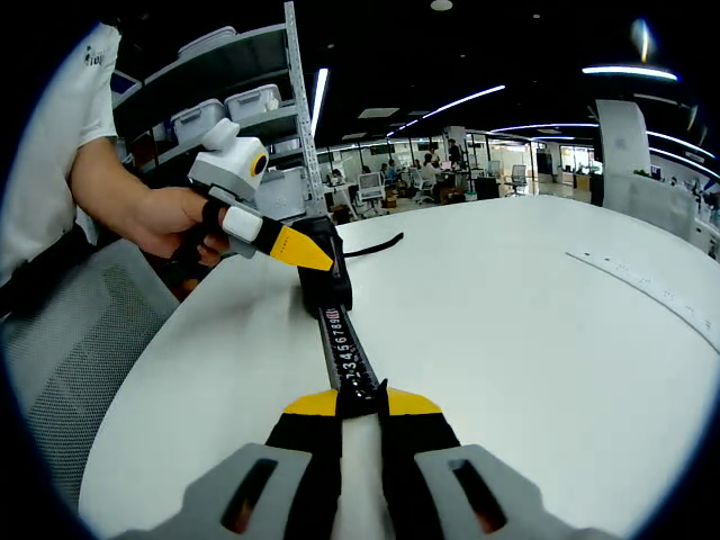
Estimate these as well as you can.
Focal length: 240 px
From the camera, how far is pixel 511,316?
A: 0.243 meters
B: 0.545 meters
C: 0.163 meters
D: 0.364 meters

C

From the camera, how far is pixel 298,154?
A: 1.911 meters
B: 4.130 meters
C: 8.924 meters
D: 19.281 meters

A

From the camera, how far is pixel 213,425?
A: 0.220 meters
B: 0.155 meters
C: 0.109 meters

C

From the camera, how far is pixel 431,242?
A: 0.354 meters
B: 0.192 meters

A

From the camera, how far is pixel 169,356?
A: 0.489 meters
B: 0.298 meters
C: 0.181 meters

C

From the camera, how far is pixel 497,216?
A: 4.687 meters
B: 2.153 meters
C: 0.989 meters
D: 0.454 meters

D

